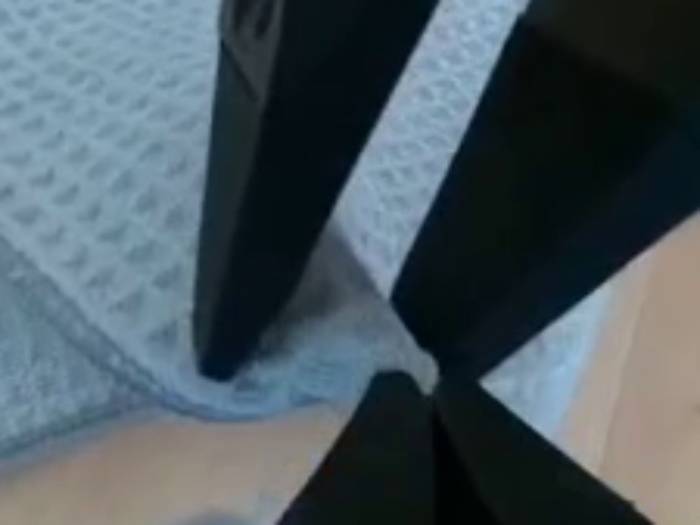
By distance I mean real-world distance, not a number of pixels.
The straight-line distance between point (514, 147) and point (297, 271) is 0.034 metres.
Point (4, 1) has a depth from the camera of 0.209 metres.
Out of point (1, 4) and point (527, 38), closest to the camera is point (527, 38).
Point (514, 147) sits 0.131 metres from the camera.
By my estimate, point (160, 507) is 0.225 metres from the camera.
Point (160, 467) is at a depth of 0.226 metres.
The estimated depth of point (297, 271) from the camera is 0.117 metres.
